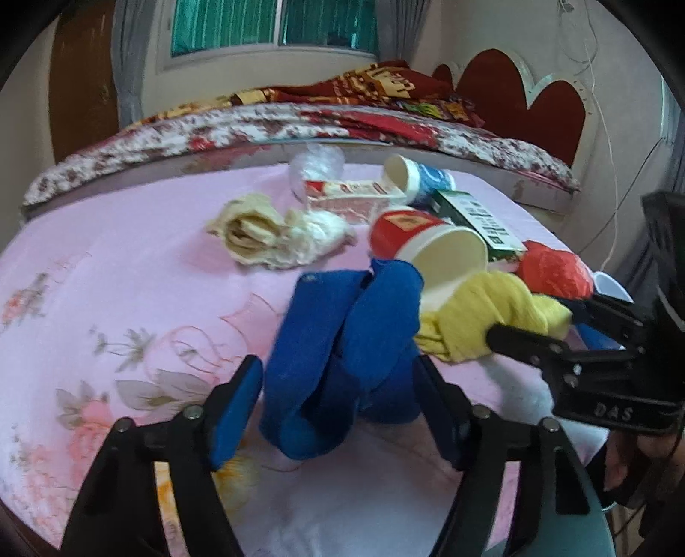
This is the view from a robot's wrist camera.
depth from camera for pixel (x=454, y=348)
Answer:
14.4 cm
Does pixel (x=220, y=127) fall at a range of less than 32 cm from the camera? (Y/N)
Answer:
N
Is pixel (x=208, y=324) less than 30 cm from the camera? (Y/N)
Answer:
Y
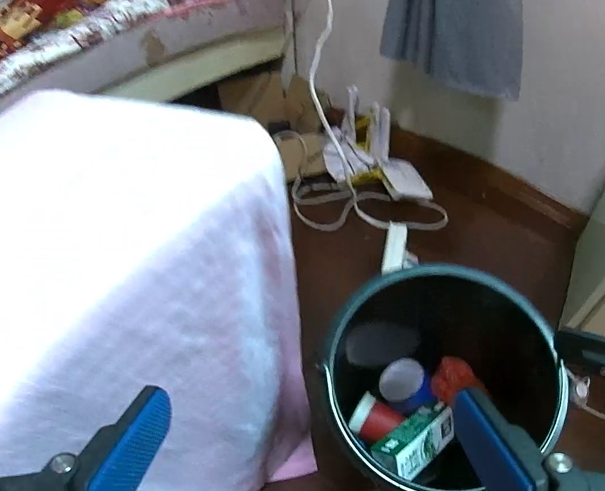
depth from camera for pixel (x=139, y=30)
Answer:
56.2 cm
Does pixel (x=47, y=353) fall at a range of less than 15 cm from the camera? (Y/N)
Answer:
Y
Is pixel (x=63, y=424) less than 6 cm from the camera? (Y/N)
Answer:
N
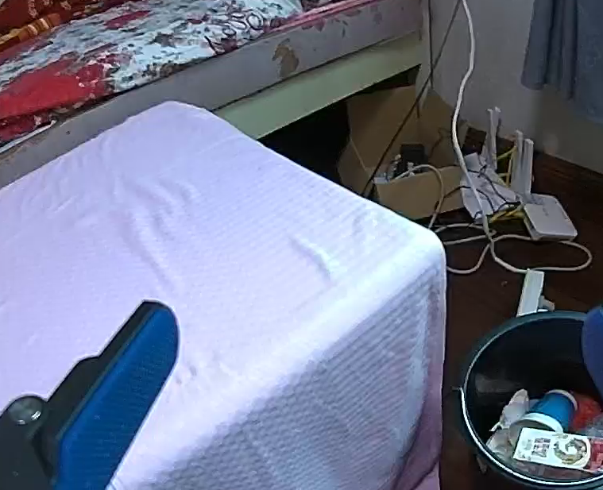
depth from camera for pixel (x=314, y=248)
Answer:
41.3 cm
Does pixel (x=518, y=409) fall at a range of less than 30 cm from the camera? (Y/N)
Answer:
N
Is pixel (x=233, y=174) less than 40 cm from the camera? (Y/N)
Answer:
N
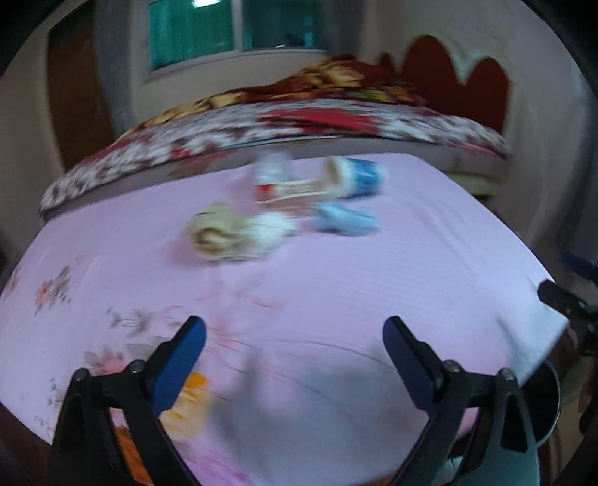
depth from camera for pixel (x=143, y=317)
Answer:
19.3 cm
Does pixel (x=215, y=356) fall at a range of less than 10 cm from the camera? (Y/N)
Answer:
N
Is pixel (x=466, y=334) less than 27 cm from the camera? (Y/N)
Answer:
Y
